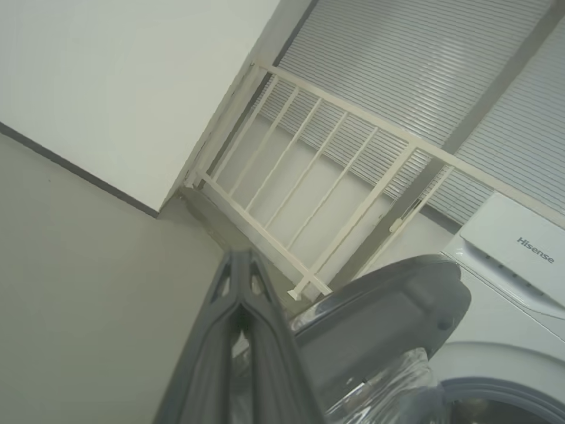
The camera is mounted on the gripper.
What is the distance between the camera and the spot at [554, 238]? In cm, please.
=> Approx. 43.2cm.
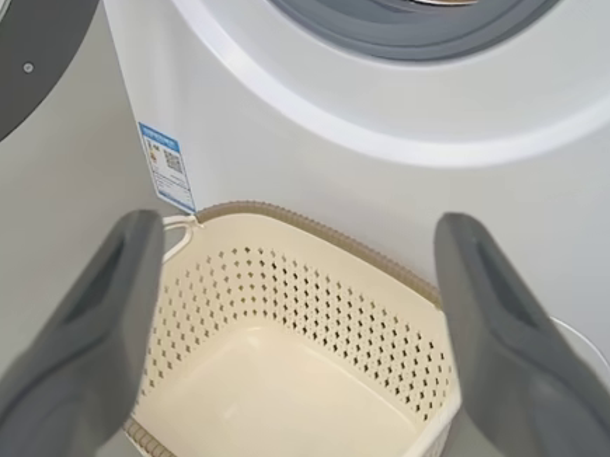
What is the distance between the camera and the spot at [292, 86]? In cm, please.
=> Approx. 55.0cm.
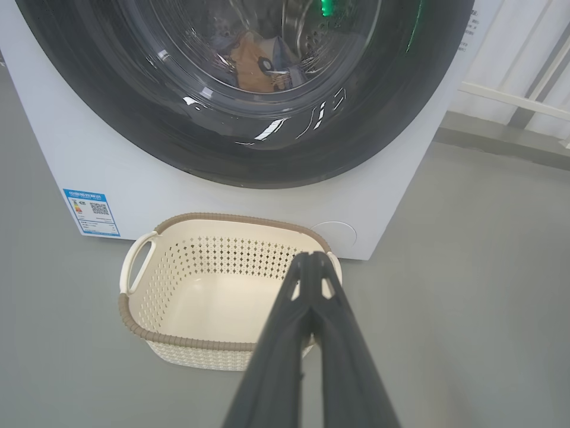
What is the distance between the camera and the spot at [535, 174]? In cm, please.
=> Approx. 103.2cm.
